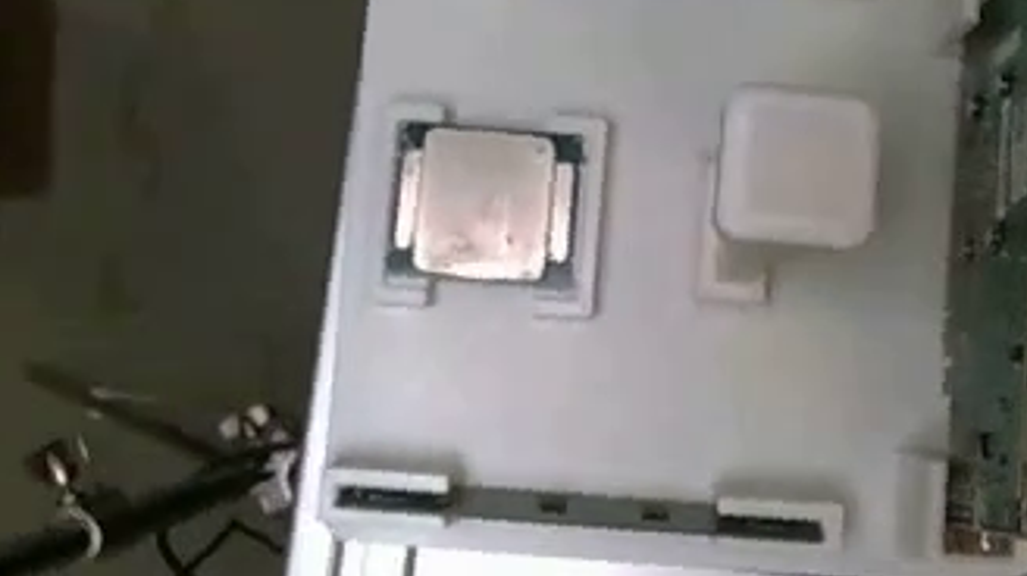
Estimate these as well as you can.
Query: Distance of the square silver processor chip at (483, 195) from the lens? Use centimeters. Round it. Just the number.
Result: 35
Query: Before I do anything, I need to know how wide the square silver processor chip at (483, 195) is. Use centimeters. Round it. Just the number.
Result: 5
